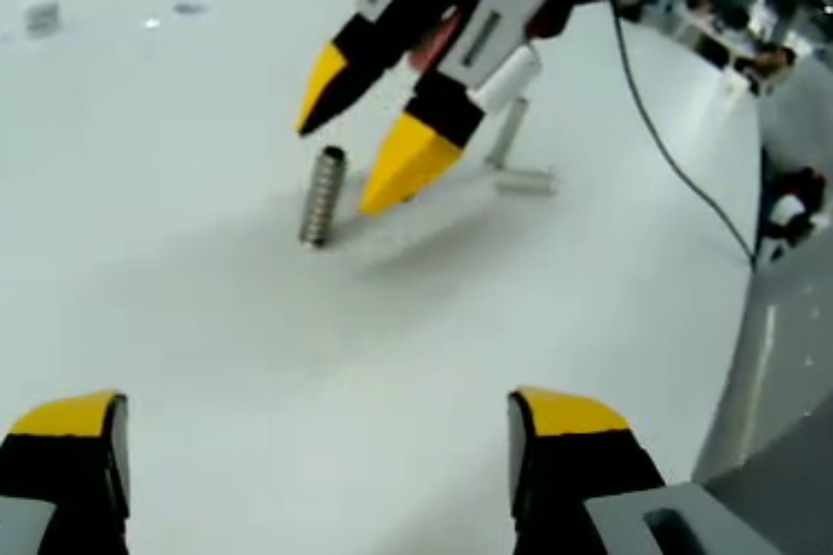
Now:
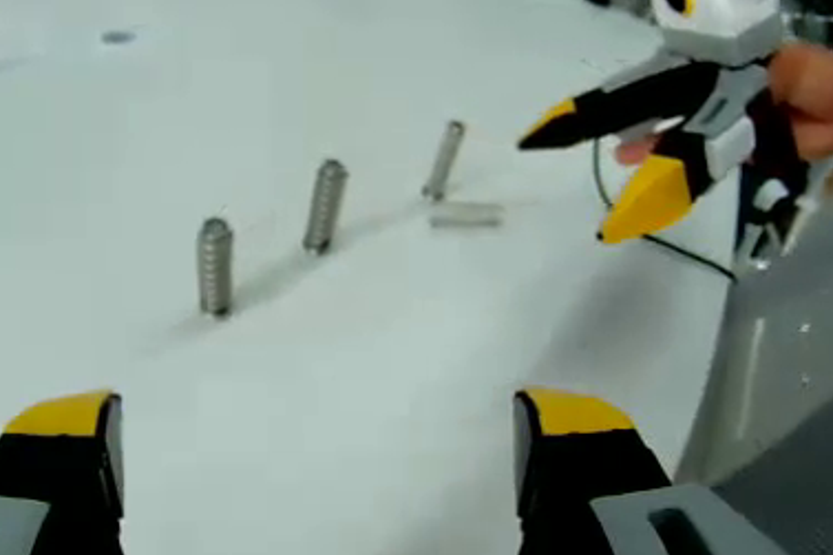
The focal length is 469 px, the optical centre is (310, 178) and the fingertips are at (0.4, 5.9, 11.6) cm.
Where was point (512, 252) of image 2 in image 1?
[563, 221]
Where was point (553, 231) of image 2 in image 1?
[603, 201]
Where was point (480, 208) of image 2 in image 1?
[540, 177]
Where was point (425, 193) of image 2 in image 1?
[487, 162]
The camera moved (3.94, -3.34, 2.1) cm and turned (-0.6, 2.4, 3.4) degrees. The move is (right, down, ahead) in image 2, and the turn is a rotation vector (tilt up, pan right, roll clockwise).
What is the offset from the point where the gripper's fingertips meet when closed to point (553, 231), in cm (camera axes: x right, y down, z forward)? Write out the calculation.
In image 1: (603, 201)
Lens distortion: large, but it has little effect on this depth
Without the rotation = (603, 201) rotated by (0.6, -2.4, -3.4) degrees = (577, 179)
Shift in y = 179 - 231 = -52 px
Pixels from centre = 179 - 178 = 1 px
Depth = (focal length * move down - pixels from centre * move ahead) / shift = (469 * (-3.34) - 1 * 2.1) / (-52) = (-1566.46 - 2.1) / (-52) = -1568.56 / (-52) = 30.2 cm
Right of the camera: about 17.4 cm
Down from the camera: about 3.8 cm
From the fingertips = (right, down, depth) - fingertips = (17.4, 3.8, 30.2) - (0.4, 5.9, 11.6) = (17.0, -2.1, 18.6) cm
Between the fingers? no
